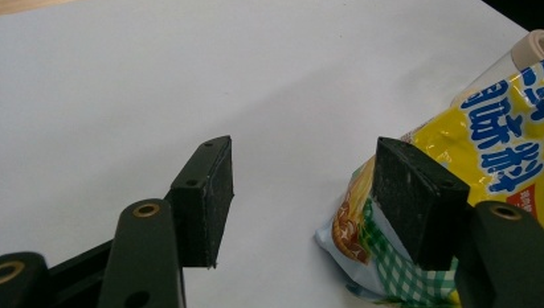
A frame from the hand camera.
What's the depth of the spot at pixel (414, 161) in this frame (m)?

0.085

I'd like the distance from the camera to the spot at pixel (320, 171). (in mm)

234

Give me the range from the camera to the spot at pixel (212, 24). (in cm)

29.5

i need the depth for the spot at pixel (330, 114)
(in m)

0.270

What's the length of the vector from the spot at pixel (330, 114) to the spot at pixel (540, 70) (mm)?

162

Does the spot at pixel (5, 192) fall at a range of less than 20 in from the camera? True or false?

true

